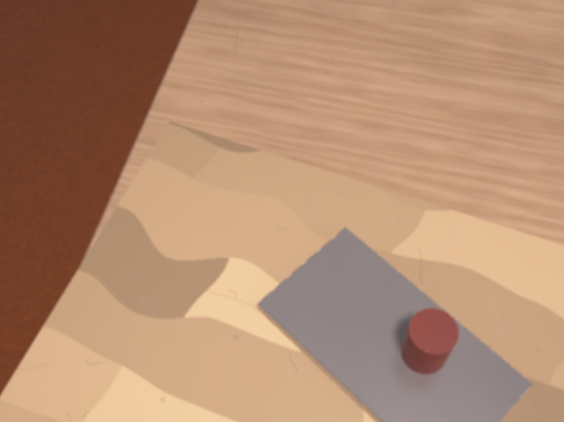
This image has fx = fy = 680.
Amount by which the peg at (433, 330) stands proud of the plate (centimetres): 3
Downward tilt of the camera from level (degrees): 57
